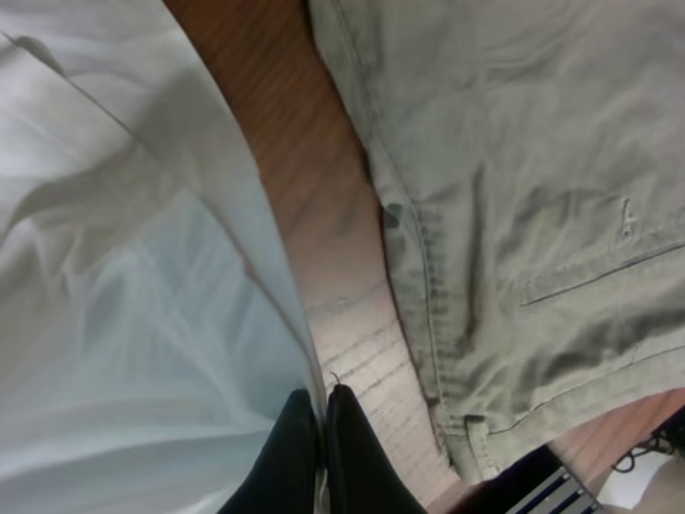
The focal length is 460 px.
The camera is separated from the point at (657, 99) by 24.3 cm.
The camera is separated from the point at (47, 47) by 18.5 cm.
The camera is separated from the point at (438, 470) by 30.4 cm.
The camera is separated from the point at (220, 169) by 21.1 cm.
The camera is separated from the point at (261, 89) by 21.1 cm.
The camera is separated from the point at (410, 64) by 18.3 cm.
